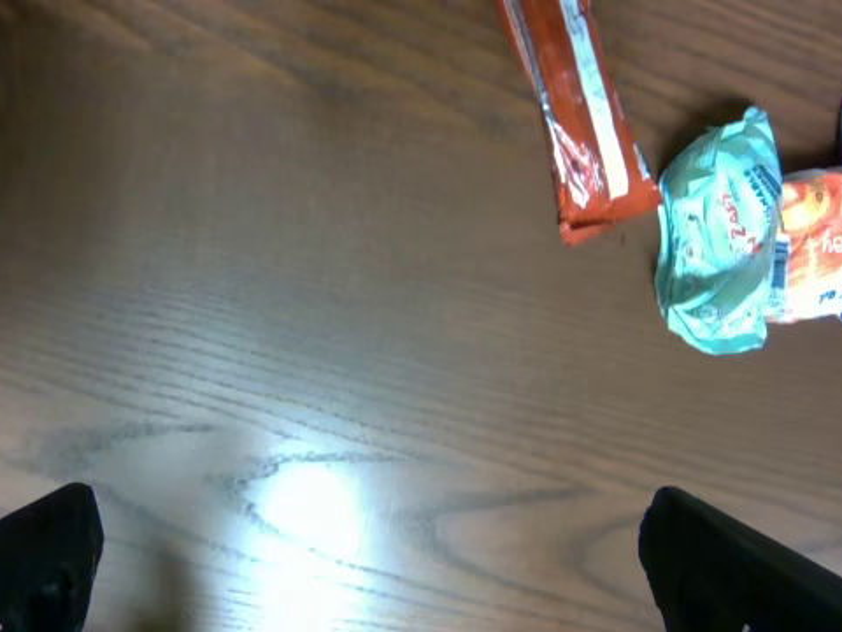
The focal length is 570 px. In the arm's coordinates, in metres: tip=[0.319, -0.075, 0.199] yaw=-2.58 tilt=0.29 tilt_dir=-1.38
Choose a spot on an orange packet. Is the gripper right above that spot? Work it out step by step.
Orange packet: at (828, 199)
Spot straight below the gripper: (321, 307)
Gap right in the image ≈ 0.243 m
Gap up in the image ≈ 0.058 m
Image right, in the arm's axes = (cos(yaw), sin(yaw)) = (cos(-2.58), sin(-2.58)) = (-0.846, -0.533)
Image up, in the arm's axes = (-sin(yaw), cos(yaw)) = (0.533, -0.846)
Move = gap right · image right + gap up · image up = 0.243 · (-0.846, -0.533) + 0.058 · (0.533, -0.846) = (-0.175, -0.179) m
New position = tip + move = (0.319, -0.075) + (-0.175, -0.179) = (0.144, -0.254) m
Length of the move = √((-0.175)² + (-0.179)²) = 0.250 m
Lined up (within 0.02 m)? 0.250 ≥ 0.02, so no
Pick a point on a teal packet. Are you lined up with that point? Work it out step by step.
Teal packet: at (720, 183)
Spot straight below the gripper: (321, 307)
Gap right in the image ≈ 0.183 m
Gap up in the image ≈ 0.064 m
Image right, in the arm's axes = (cos(yaw), sin(yaw)) = (cos(-2.58), sin(-2.58)) = (-0.846, -0.533)
Image up, in the arm's axes = (-sin(yaw), cos(yaw)) = (0.533, -0.846)
Move = gap right · image right + gap up · image up = 0.183 · (-0.846, -0.533) + 0.064 · (0.533, -0.846) = (-0.121, -0.152) m
New position = tip + move = (0.319, -0.075) + (-0.121, -0.152) = (0.198, -0.227) m
Length of the move = √((-0.121)² + (-0.152)²) = 0.194 m
Lined up (within 0.02 m)? 0.194 ≥ 0.02, so no
